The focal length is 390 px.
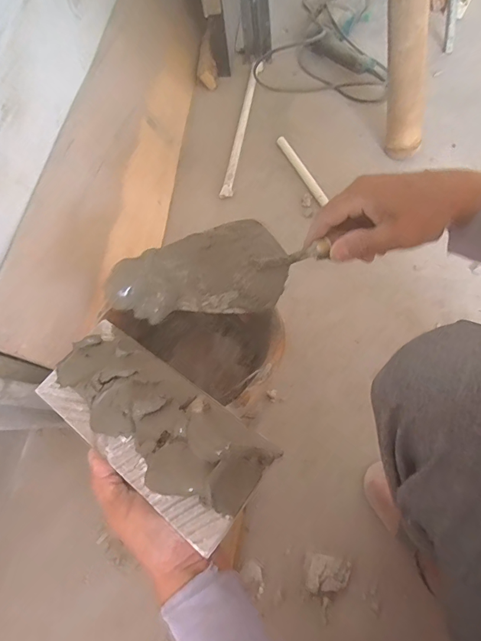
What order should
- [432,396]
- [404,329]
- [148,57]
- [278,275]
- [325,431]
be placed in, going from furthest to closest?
[148,57], [404,329], [325,431], [278,275], [432,396]

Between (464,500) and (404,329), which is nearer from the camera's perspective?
(464,500)

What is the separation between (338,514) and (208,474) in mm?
365

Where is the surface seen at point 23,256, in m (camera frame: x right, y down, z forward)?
(-0.298, -0.088, 0.530)

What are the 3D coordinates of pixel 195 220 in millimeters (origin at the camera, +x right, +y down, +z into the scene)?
(-93, -207, 800)

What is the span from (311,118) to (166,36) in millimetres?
393

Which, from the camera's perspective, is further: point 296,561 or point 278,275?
point 296,561

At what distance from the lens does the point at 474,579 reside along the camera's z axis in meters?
0.25

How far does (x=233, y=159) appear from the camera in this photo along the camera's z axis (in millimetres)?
848

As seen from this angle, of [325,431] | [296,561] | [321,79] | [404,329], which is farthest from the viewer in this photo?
[321,79]

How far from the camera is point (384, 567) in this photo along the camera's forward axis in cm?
51.9

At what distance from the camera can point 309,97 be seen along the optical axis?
0.95m

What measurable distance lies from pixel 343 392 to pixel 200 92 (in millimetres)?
803

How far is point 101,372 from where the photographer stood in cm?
34.4

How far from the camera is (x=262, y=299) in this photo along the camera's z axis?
1.277ft

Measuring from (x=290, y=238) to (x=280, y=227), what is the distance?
0.03 m

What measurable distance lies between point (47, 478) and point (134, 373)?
0.34m

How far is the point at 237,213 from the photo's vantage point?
800mm

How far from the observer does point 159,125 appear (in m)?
0.85

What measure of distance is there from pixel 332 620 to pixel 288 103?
100.0cm

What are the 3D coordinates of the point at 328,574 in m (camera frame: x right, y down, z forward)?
(0.114, 0.328, 0.500)

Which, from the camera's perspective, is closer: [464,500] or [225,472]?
[464,500]

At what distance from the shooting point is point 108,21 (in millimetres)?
770
